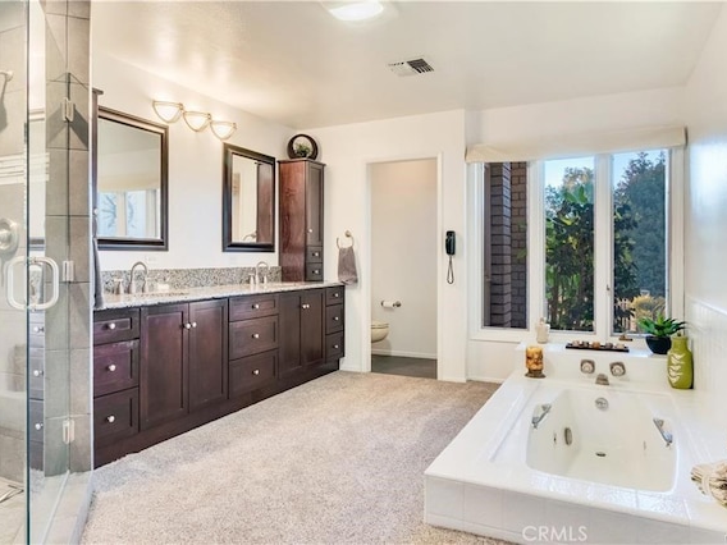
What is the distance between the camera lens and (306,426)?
335 centimetres

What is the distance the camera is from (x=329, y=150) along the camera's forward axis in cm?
522

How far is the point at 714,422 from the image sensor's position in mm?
2581

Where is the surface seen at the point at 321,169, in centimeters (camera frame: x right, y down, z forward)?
(-43, -107, 518)

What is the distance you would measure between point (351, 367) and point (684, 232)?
3.16 metres

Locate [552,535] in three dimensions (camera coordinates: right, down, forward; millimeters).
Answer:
(677, 944, 1812)

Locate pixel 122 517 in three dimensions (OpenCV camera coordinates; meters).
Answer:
(-1.04, 1.06, 2.14)

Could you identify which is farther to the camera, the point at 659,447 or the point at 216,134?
the point at 216,134

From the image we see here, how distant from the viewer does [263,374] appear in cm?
394

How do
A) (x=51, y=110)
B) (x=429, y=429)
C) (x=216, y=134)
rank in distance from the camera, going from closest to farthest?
(x=51, y=110)
(x=429, y=429)
(x=216, y=134)

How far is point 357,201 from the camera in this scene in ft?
16.7

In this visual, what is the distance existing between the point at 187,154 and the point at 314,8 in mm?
1773

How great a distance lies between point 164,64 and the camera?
11.3ft

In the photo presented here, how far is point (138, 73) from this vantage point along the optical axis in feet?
11.6

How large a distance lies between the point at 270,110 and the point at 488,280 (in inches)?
102

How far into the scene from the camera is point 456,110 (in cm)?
460

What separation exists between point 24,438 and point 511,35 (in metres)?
3.27

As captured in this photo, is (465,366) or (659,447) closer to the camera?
(659,447)

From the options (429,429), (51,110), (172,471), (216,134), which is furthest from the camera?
(216,134)

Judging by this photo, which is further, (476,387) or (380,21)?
(476,387)

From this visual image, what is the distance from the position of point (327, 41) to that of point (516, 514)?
9.07 feet

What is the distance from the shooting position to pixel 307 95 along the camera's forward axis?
163 inches

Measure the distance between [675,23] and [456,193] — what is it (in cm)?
210
